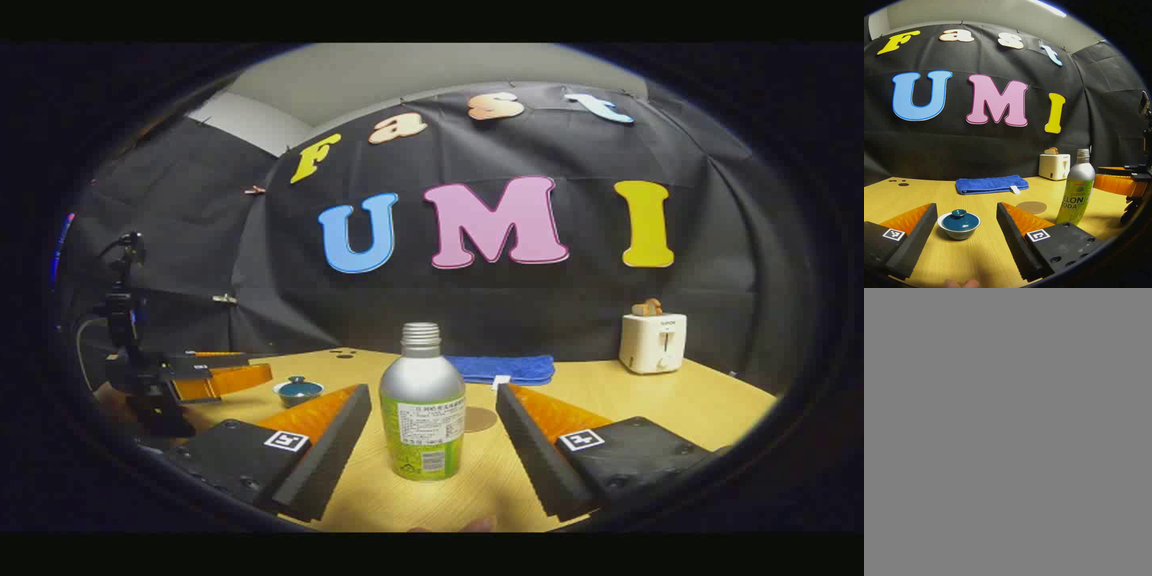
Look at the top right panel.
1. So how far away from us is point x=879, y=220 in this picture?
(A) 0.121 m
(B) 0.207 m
A
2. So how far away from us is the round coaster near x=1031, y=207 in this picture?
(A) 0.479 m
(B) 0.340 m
B
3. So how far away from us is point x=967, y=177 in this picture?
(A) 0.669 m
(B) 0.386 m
A
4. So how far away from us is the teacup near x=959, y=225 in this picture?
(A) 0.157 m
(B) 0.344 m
A
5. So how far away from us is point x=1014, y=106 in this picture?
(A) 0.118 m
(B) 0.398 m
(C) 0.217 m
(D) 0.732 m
D
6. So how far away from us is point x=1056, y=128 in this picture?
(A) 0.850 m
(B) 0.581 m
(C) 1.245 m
A
